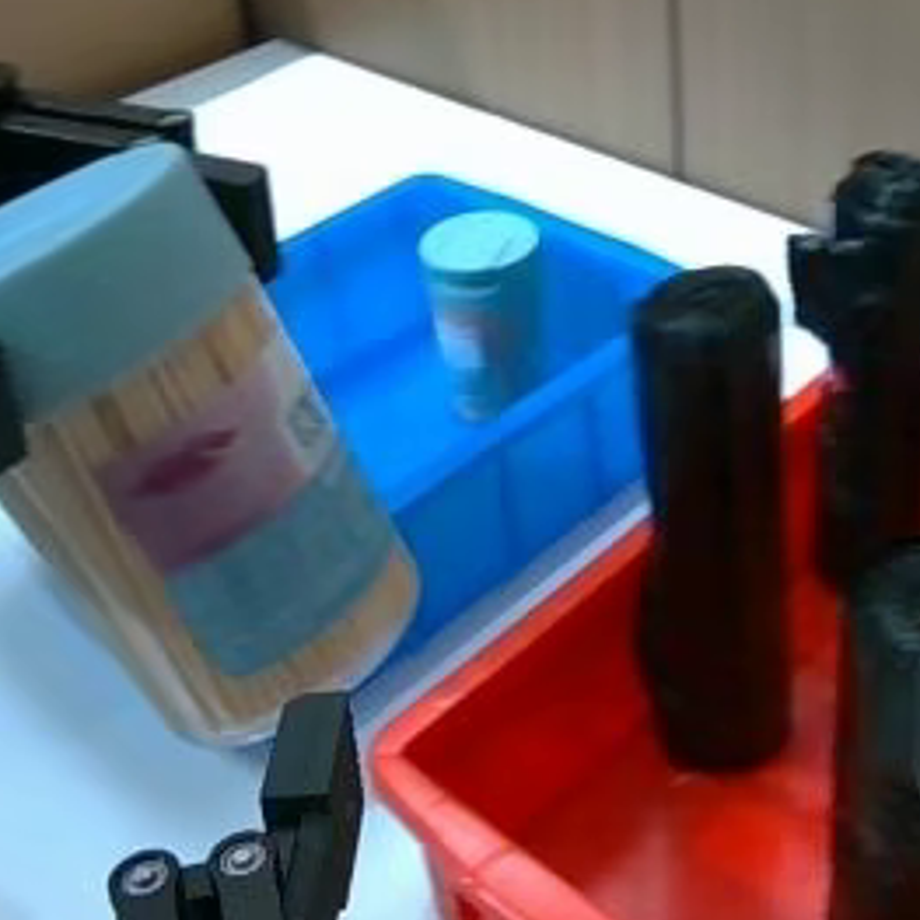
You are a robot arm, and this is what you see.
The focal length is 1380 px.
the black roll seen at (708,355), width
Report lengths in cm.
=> 3.5 cm
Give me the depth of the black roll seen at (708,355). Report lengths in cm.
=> 35.5 cm
